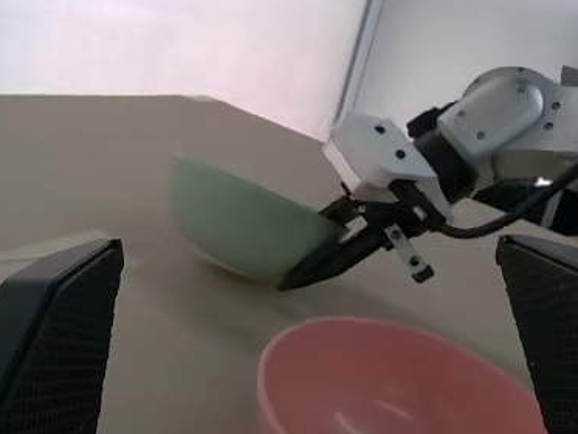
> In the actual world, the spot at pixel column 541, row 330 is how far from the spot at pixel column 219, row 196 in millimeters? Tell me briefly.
About 309 millimetres apart.
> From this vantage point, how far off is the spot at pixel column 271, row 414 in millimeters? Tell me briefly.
Maybe 232 millimetres.
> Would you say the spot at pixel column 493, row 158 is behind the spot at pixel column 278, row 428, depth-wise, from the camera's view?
Yes
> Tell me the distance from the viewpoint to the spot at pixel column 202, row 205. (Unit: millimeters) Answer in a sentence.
I'd estimate 396 millimetres.
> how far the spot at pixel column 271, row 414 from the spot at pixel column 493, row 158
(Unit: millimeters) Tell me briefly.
Around 236 millimetres.
